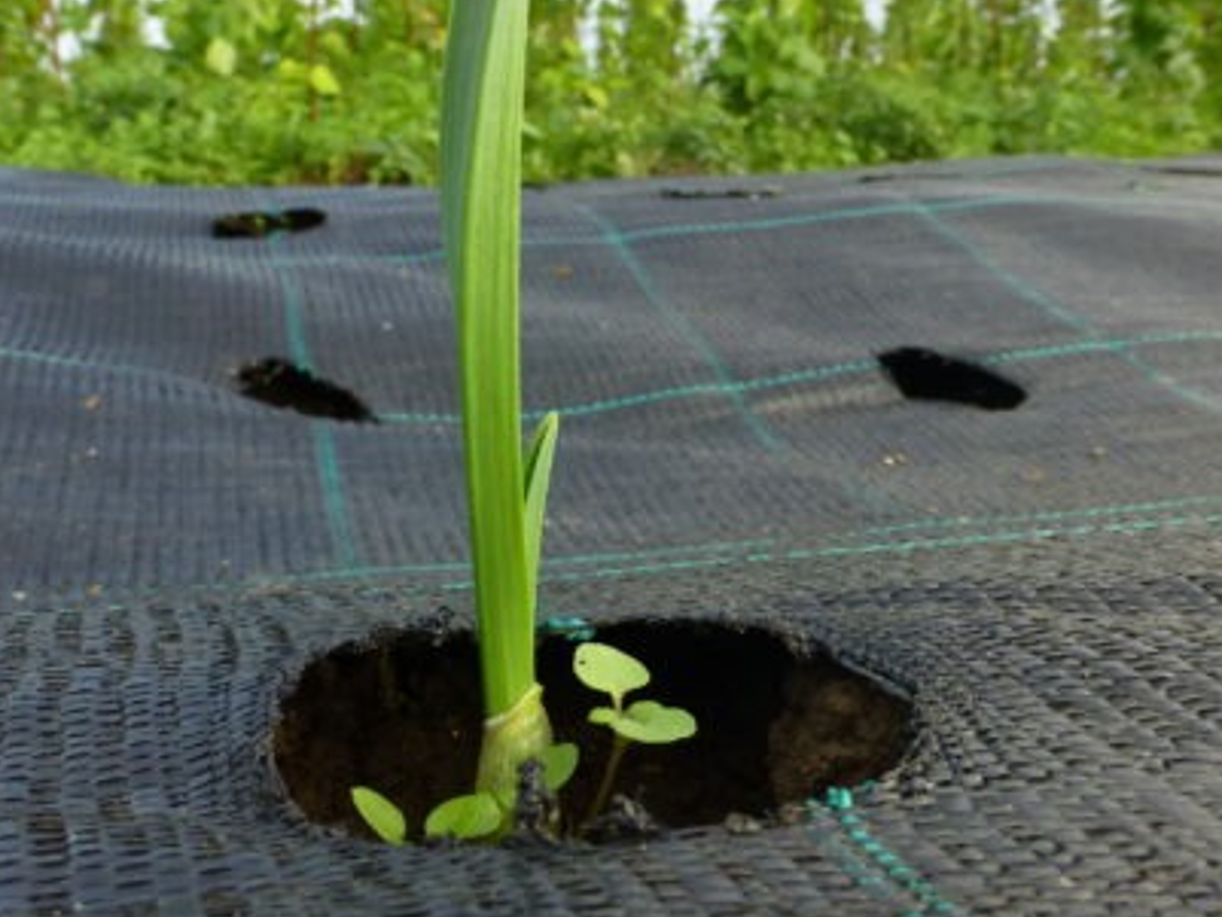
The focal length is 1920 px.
Q1. Is the small green sprout at x=498, y=379 farther from the camera than the spot at x=123, y=534?
1: Yes
2: No
A1. 2: No

Q2. Estimate how far from the lens the spot at x=626, y=775 is.
1: 18.2 in
2: 31.6 in
3: 10.5 in
A2. 3: 10.5 in

Q3. Work out how far the dark soil in hole at x=690, y=781 is from the leafy green foliage at x=620, y=714.
1: 3.0 in
2: 1.5 in
A3. 2: 1.5 in

Q4. From this vantage point, how far off is the dark soil in hole at x=690, y=781?
1: 2.2 in
2: 23.1 in
3: 10.6 in
4: 4.9 in
A4. 3: 10.6 in

Q5. Am I right that the spot at x=726, y=708 is closer to the camera than the leafy green foliage at x=620, y=714, or not?
1: Yes
2: No
A5. 2: No

